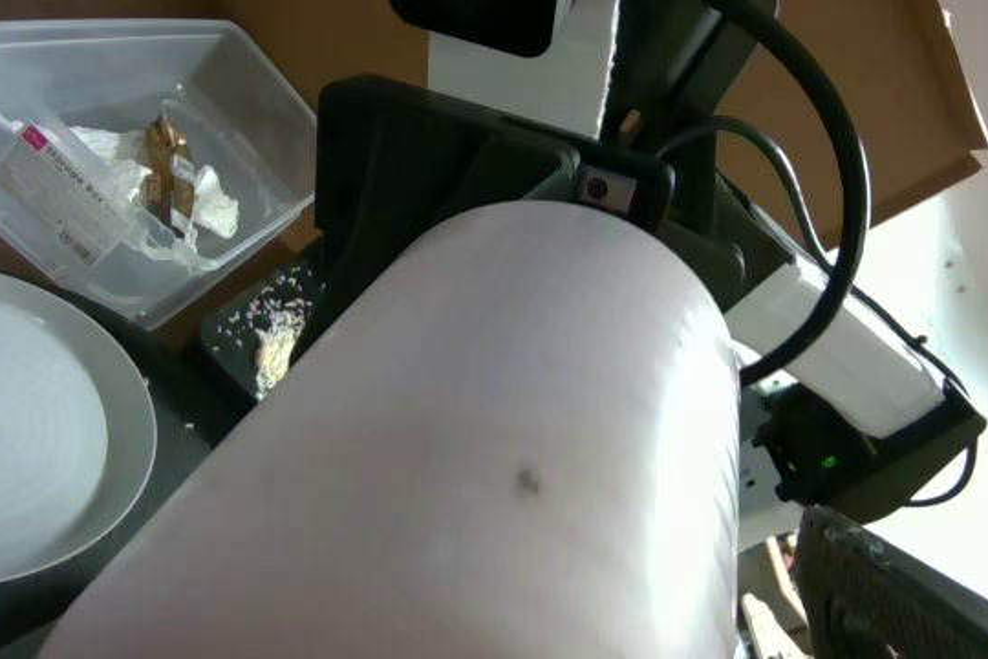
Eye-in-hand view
[request] How far does the plate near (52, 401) sit to either side of the jaws?
[reply] Best guess: 30.3 cm to the left.
[request] What is the forward (approach-axis) distance from the jaw tips to the plate?
[reply] About 23.7 cm along the axis.
